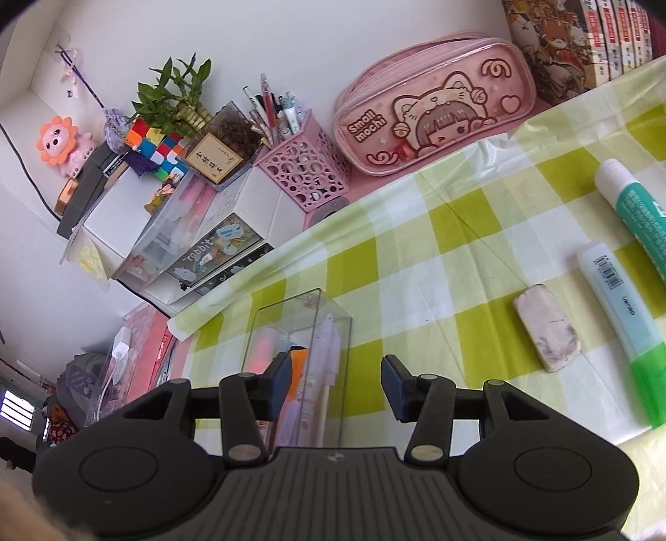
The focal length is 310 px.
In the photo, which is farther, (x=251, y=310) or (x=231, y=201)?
(x=251, y=310)

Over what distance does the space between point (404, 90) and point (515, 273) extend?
19.2cm

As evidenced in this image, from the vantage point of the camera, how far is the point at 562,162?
0.634 feet

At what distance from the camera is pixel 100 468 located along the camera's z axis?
41 mm

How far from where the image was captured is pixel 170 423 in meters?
0.062

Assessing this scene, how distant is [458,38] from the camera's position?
0.747 feet

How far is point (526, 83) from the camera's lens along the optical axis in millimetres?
217

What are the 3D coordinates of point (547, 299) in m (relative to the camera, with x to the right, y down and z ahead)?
(0.122, 0.006, 0.148)

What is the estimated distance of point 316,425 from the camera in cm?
19.0

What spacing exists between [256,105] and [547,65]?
0.327 metres

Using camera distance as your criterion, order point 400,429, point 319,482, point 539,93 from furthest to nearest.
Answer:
point 539,93, point 400,429, point 319,482

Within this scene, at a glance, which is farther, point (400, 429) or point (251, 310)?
point (251, 310)

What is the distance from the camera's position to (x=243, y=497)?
1.68 inches

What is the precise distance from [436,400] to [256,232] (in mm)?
265

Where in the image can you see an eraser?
(545, 333)

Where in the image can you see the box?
(300, 333)

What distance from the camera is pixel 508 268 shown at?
0.613ft

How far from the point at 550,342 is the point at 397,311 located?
11.6 centimetres

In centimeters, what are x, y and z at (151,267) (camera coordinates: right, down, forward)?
(-23.5, -2.8, 34.8)
